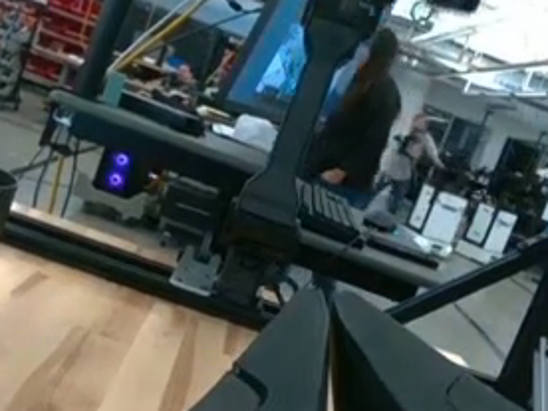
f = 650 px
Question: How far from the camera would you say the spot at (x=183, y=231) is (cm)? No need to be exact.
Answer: Approx. 78 cm

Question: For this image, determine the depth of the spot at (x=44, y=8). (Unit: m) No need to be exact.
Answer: Approx. 3.90 m

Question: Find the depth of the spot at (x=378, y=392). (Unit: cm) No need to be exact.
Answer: Approx. 7 cm

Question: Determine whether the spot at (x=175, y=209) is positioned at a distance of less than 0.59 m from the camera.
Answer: Nope

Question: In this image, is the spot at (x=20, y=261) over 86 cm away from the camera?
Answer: Nope

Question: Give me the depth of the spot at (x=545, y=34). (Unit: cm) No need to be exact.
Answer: Approx. 406 cm

